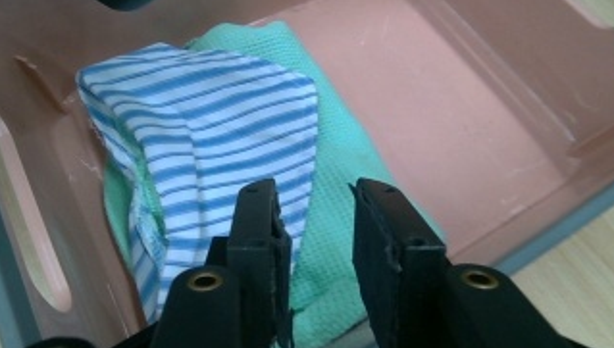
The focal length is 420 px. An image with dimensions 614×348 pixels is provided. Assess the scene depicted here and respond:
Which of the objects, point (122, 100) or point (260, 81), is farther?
point (260, 81)

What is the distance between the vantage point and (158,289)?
15.6cm

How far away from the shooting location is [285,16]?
26.0cm

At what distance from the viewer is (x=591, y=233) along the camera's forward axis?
0.727ft

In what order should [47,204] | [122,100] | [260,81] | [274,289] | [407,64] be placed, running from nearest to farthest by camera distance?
[274,289], [47,204], [122,100], [260,81], [407,64]

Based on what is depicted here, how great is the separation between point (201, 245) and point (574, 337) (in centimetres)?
17.4

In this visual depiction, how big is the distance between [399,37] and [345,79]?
49 millimetres

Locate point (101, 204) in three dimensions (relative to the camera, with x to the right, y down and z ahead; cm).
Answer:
(-9.9, 1.5, 19.4)

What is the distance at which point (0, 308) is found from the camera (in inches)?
3.71

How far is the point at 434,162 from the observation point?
22.5cm

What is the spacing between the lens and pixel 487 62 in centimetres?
25.9

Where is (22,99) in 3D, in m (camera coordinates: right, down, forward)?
(-0.130, -0.034, 0.183)

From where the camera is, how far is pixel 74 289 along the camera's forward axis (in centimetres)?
13.9

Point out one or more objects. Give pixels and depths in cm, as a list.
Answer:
- green cloth [345,175]: 18.7 cm
- striped cloth [201,127]: 18.4 cm

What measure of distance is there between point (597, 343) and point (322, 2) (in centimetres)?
23.4

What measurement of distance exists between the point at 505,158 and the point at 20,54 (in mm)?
244

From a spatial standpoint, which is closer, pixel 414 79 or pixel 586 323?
pixel 586 323

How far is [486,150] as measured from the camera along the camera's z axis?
9.11 inches
